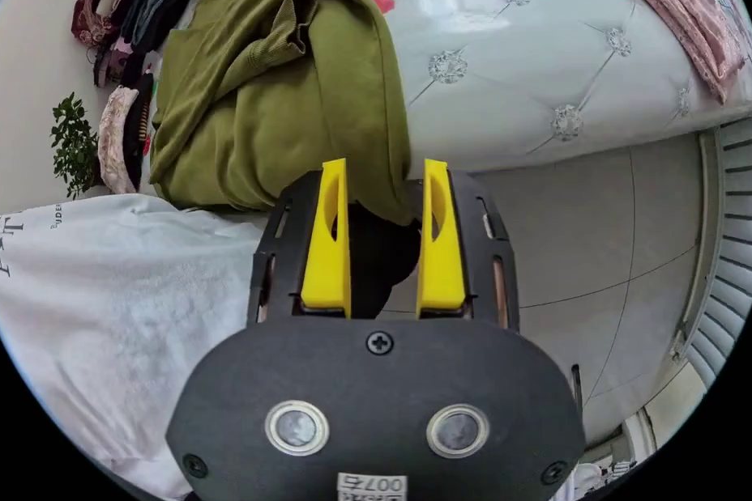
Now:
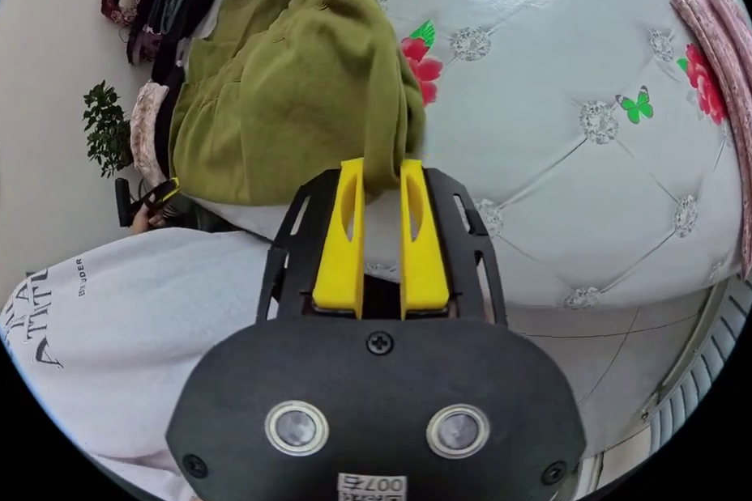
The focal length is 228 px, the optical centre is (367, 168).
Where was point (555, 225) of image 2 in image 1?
[508, 56]
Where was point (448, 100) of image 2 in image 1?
[403, 4]
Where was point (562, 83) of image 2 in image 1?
out of view
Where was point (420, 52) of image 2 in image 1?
out of view
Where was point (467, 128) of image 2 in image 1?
[420, 14]
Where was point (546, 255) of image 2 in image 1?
[512, 79]
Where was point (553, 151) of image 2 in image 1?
[487, 13]
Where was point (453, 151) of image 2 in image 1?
[413, 30]
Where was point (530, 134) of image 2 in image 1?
[466, 8]
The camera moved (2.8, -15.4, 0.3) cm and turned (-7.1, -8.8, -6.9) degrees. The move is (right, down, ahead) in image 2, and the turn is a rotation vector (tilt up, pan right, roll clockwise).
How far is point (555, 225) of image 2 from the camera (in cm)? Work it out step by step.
In image 1: (508, 56)
Lens distortion: too large to triangulate
Depth ≈ 13.9 cm
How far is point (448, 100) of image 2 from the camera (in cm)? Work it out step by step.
In image 1: (403, 4)
Lens distortion: too large to triangulate
Depth ≈ 19.0 cm
